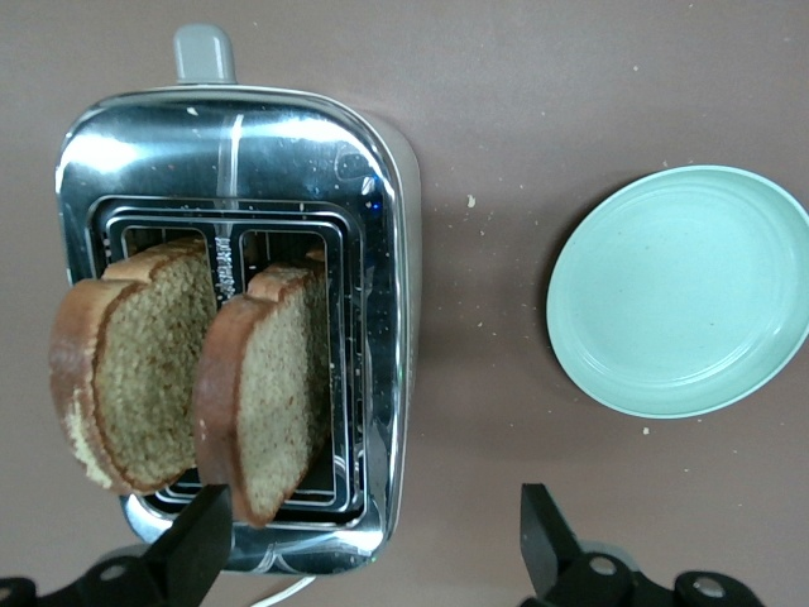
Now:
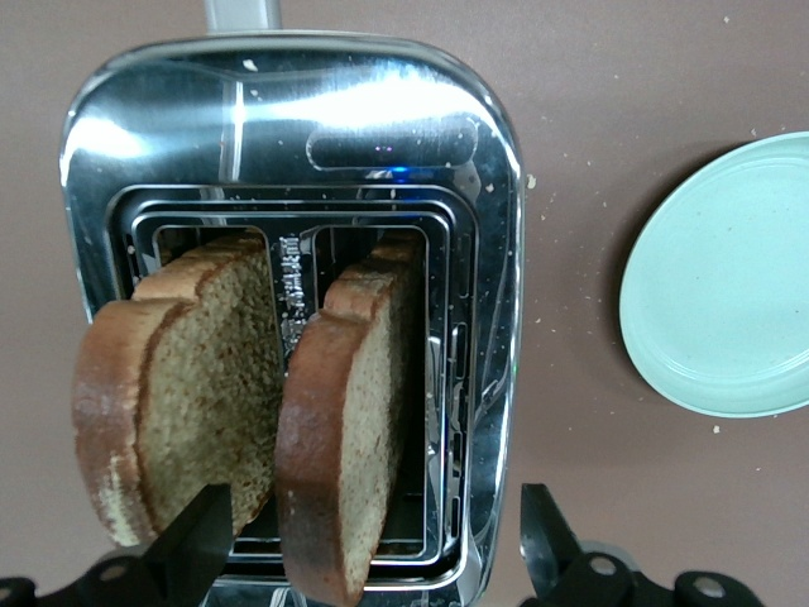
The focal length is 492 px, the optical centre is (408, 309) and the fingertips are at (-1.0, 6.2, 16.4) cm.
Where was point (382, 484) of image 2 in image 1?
[299, 440]
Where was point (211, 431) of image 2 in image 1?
[159, 385]
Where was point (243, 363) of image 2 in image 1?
[192, 337]
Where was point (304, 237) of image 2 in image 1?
[234, 238]
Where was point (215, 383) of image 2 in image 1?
[164, 348]
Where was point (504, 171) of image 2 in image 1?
[380, 192]
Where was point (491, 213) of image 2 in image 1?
[370, 223]
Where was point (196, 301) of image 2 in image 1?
[149, 283]
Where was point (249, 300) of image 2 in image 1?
[199, 287]
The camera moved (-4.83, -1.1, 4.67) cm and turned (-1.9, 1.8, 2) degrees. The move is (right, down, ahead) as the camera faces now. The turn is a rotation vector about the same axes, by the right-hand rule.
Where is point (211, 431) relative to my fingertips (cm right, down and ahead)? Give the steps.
In image 1: (159, 385)
Lens distortion: small
Without the rotation = (159, 385) rotated by (1.9, -1.8, -2) degrees = (143, 378)
Disparity in x = 143 - 211 = -68 px
Pixels from centre = 143 - 408 = -265 px
Depth = (focal length * move right - pixels from centre * move ahead) / disparity = (492 * (-4.83) - (-265) * 4.67) / (-68) = (-2376.36 - (-1237.55)) / (-68) = -1138.81 / (-68) = 16.7 cm
Right of the camera = (x - centre x) * depth / focal length = (211 - 408) * 16.7 / 492 = -6.7 cm
Down from the camera = (y - centre y) * depth / focal length = (431 - 309) * 16.7 / 492 = 4.1 cm
From the fingertips = (right, down, depth) - fingertips = (-6.7, 4.1, 16.7) - (-1.0, 6.2, 16.4) = (-5.7, -2.1, 0.3) cm
Would closing now pinch that exact spot? no
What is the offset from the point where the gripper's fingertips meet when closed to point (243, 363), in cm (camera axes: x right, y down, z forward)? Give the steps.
In image 1: (192, 337)
Lens distortion: small
Without the rotation = (192, 337) rotated by (1.9, -1.8, -2) degrees = (175, 329)
Disparity in x = 175 - 243 = -68 px
Pixels from centre = 175 - 408 = -233 px
Depth = (focal length * move right - pixels from centre * move ahead) / disparity = (492 * (-4.83) - (-233) * 4.67) / (-68) = (-2376.36 - (-1088.11)) / (-68) = -1288.25 / (-68) = 18.9 cm
Right of the camera = (x - centre x) * depth / focal length = (243 - 408) * 18.9 / 492 = -6.3 cm
Down from the camera = (y - centre y) * depth / focal length = (363 - 309) * 18.9 / 492 = 2.1 cm
From the fingertips = (right, down, depth) - fingertips = (-6.3, 2.1, 18.9) - (-1.0, 6.2, 16.4) = (-5.3, -4.1, 2.5) cm
Would closing now pinch that exact spot? no
